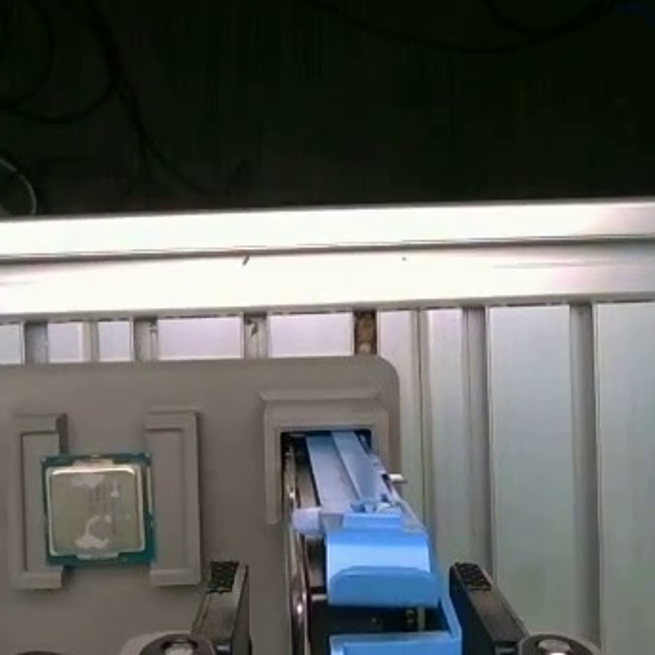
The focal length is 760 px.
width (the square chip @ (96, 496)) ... 0.03 m
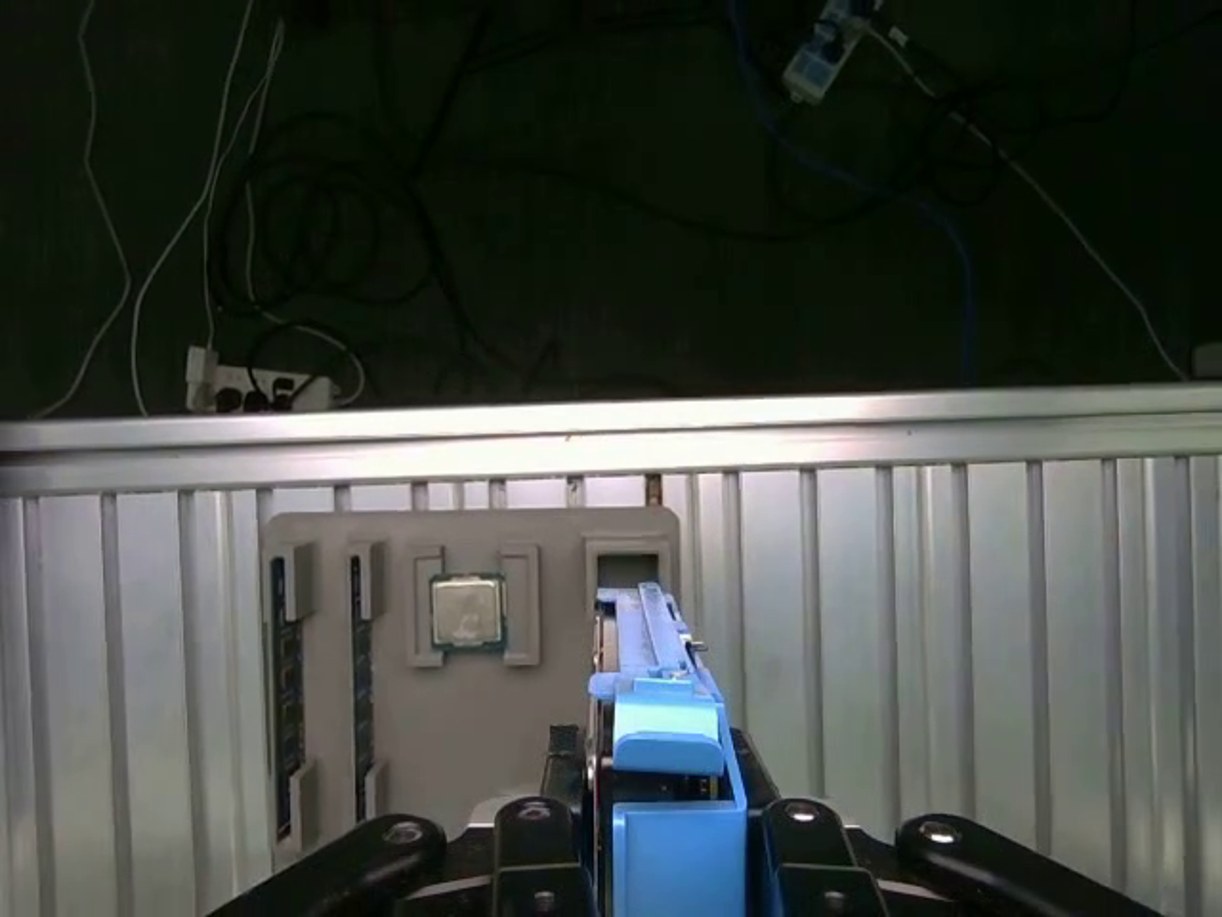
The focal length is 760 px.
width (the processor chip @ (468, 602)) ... 0.03 m
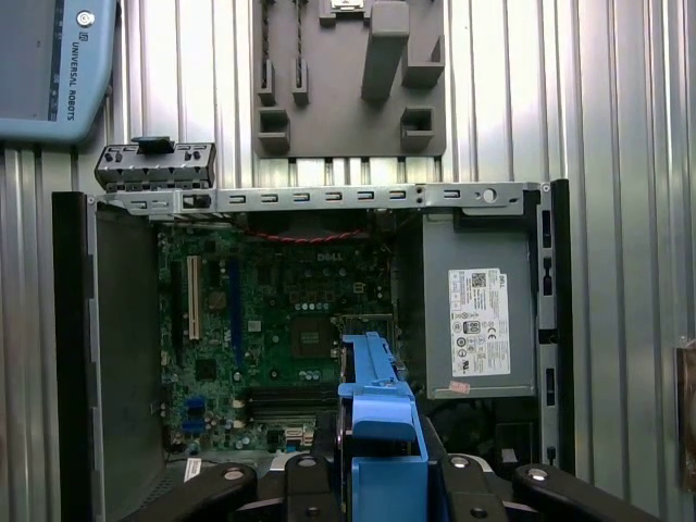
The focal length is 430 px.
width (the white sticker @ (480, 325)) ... 0.04 m
